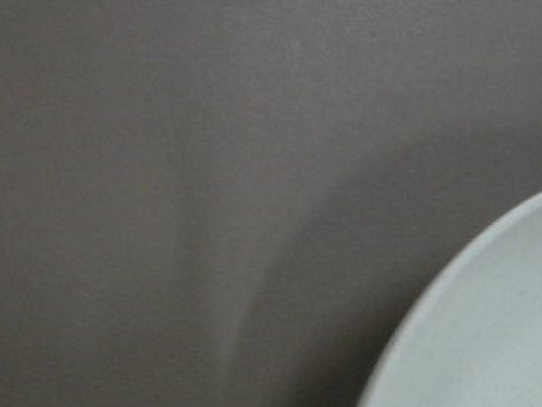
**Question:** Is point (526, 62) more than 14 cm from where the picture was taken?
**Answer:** yes

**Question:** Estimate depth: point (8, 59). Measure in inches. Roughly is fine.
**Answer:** 7 in

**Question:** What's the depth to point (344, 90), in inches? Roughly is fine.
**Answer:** 8 in

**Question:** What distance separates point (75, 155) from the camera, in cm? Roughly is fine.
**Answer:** 17 cm

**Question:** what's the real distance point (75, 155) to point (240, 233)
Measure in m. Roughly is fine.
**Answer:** 0.05 m

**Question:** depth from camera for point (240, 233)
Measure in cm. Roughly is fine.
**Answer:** 18 cm

